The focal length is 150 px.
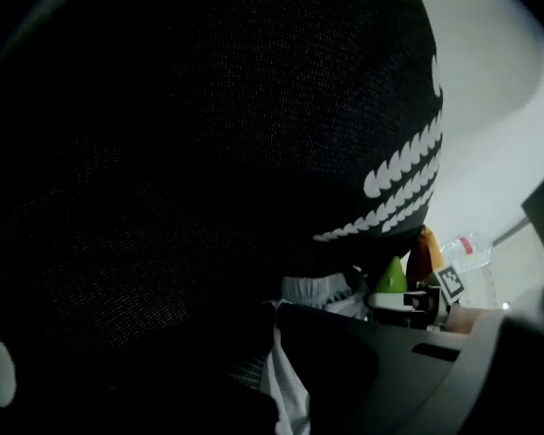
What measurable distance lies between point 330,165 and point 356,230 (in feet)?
0.496

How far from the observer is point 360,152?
0.408 ft

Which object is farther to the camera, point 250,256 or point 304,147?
point 250,256

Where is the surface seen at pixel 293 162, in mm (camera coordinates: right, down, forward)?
(18, -48, 125)

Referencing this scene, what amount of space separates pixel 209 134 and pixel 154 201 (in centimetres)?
6.2

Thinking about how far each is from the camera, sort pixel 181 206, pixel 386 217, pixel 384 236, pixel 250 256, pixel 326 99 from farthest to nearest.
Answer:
pixel 384 236
pixel 386 217
pixel 250 256
pixel 181 206
pixel 326 99

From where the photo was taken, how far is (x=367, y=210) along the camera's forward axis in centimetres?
19.2

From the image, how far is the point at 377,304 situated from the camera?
0.177 metres

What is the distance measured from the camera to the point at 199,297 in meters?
0.094

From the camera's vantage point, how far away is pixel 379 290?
0.403 m

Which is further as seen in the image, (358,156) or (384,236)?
(384,236)

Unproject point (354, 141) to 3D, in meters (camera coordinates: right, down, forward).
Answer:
(0.073, -0.070, 0.115)

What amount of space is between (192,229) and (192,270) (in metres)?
0.032

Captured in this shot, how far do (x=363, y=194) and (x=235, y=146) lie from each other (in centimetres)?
15.6

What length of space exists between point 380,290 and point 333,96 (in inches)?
22.08

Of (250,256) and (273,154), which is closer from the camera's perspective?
(273,154)

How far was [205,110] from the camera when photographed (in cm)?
8.3

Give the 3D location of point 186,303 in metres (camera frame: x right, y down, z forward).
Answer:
(-0.061, 0.059, 0.085)

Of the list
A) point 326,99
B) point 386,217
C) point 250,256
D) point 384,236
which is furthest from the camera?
point 384,236

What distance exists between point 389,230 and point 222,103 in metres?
0.345

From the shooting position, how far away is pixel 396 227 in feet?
0.846

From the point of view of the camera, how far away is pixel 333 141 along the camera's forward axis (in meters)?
0.114

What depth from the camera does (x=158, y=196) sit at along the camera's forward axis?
0.312 feet
